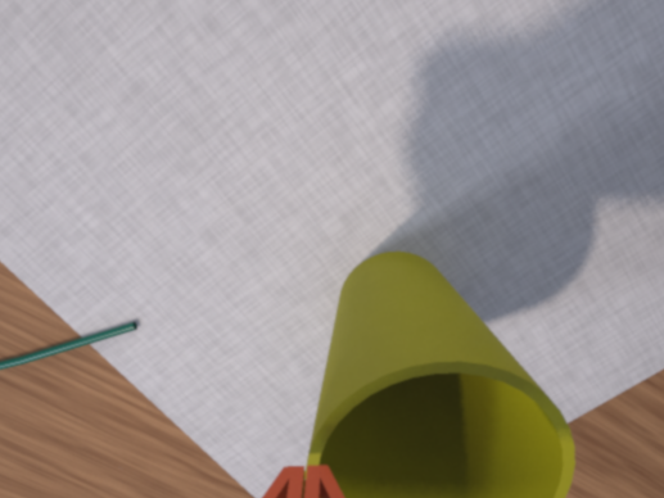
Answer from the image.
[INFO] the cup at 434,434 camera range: 17.8 cm
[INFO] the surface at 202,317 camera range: 22.4 cm
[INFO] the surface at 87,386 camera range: 23.6 cm
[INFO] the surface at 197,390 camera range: 23.7 cm
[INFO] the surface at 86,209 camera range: 20.8 cm
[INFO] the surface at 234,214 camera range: 20.9 cm
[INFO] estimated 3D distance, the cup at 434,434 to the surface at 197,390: 11.3 cm
